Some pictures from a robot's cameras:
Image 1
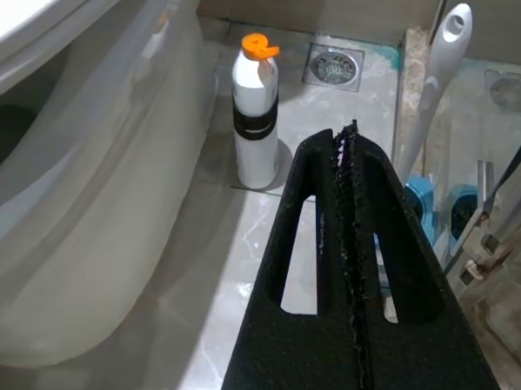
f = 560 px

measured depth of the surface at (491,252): 0.440 metres
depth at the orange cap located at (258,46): 0.600 metres
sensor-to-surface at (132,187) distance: 0.657 metres
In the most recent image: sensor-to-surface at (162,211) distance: 0.747 metres
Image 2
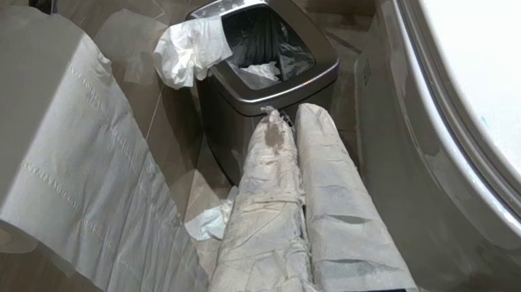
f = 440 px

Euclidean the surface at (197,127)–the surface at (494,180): 0.629 metres
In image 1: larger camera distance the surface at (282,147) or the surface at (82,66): the surface at (282,147)
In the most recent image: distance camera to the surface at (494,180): 0.387 metres
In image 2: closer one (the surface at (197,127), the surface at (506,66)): the surface at (506,66)
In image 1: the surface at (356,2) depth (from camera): 0.893 metres
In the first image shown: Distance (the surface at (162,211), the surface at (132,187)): 0.097 metres
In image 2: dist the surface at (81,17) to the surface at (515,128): 0.398 metres
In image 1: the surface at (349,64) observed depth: 0.933 metres
